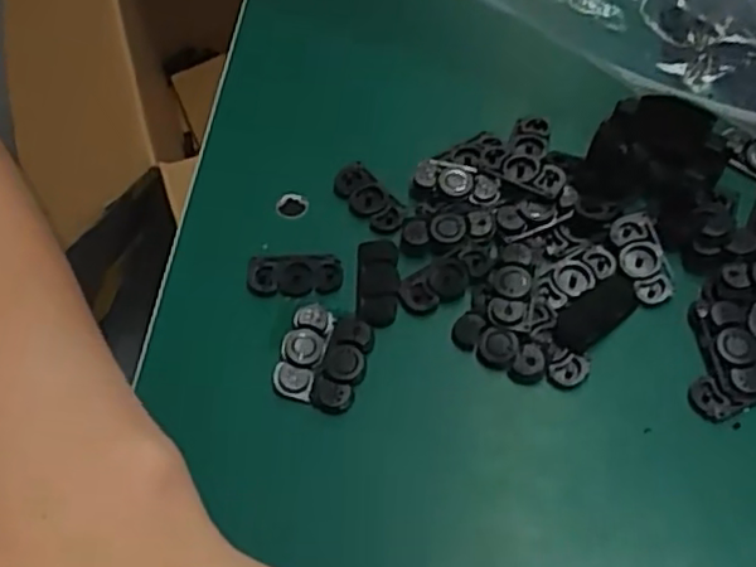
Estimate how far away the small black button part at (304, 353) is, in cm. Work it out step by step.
Edges: (317, 303), (286, 398)
Real size ≈ 2.8 cm
Apparent size = sqrt((317 - 286)^2 + (398 - 303)^2) = 100 px
Focal length ≈ 810 px
Depth = focal length * real size / apparent size = 810 * 2.8 / 100 = 22.7 cm
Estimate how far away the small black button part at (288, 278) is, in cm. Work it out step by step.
Edges: (246, 277), (343, 275)
Real size ≈ 2.9 cm
Apparent size = sqrt((343 - 246)^2 + (277 - 275)^2) = 97 px
Depth = focal length * real size / apparent size = 810 * 2.9 / 97 = 24.2 cm
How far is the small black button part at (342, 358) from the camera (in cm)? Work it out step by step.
Edges: (361, 320), (324, 412)
Real size ≈ 2.8 cm
Apparent size = sqrt((361 - 324)^2 + (412 - 320)^2) = 99 px
Depth = focal length * real size / apparent size = 810 * 2.8 / 99 = 22.9 cm
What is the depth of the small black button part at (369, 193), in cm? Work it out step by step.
Edges: (340, 170), (398, 230)
Real size ≈ 2.6 cm
Apparent size = sqrt((398 - 340)^2 + (230 - 170)^2) = 83 px
Depth = focal length * real size / apparent size = 810 * 2.6 / 83 = 25.4 cm
